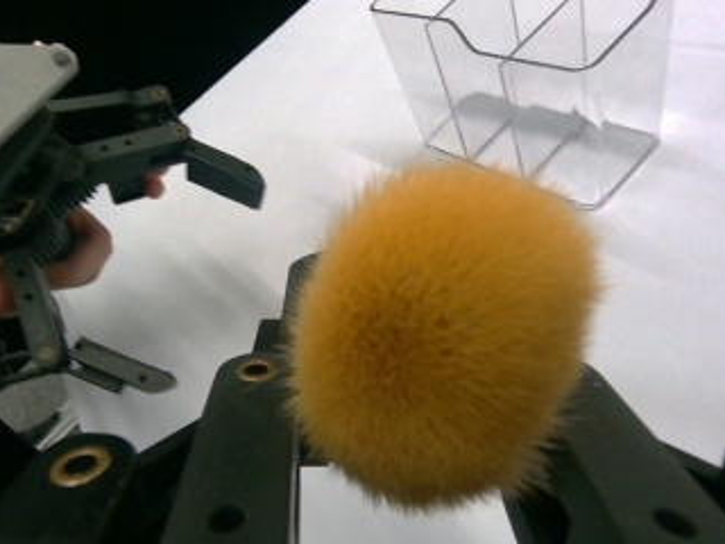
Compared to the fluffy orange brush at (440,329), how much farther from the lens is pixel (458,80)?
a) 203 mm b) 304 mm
a
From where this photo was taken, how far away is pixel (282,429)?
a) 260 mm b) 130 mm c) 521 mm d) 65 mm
d
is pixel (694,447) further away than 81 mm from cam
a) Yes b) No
a
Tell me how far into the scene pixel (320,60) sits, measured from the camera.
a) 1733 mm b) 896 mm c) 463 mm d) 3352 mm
c
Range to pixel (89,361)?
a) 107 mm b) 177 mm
b
